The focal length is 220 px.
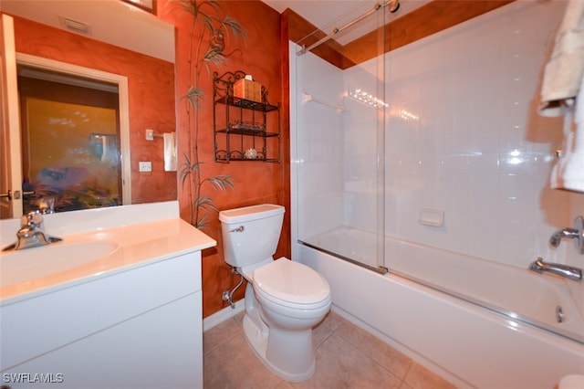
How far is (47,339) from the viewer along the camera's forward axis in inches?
23.3

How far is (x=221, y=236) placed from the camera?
1.56 m

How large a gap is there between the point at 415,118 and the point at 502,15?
744 mm

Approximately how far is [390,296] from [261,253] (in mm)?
851

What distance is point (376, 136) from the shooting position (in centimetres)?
209

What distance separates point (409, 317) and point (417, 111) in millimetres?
1543

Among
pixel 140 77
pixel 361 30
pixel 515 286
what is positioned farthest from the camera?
pixel 361 30

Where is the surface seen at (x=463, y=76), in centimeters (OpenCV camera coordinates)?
(124, -85, 160)

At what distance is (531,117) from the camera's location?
1.36m

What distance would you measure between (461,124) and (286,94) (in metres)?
1.34

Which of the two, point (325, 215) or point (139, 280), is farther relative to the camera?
point (325, 215)

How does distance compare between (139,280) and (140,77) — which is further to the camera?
(140,77)

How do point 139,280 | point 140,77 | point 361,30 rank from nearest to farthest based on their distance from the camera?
point 139,280, point 140,77, point 361,30

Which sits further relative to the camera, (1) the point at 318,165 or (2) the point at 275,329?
(1) the point at 318,165

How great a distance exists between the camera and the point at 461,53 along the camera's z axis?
1.60 metres

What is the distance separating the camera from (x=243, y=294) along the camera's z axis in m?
1.73

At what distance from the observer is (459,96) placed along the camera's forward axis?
1.62 meters

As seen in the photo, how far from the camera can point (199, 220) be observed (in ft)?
4.71

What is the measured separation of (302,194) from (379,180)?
774 millimetres

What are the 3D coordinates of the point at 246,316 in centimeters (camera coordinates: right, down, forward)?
(-32, 86, 156)

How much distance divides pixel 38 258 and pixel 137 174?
0.51m

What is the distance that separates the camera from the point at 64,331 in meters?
0.61

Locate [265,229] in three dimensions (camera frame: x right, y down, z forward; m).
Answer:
(-0.18, 0.24, 1.50)
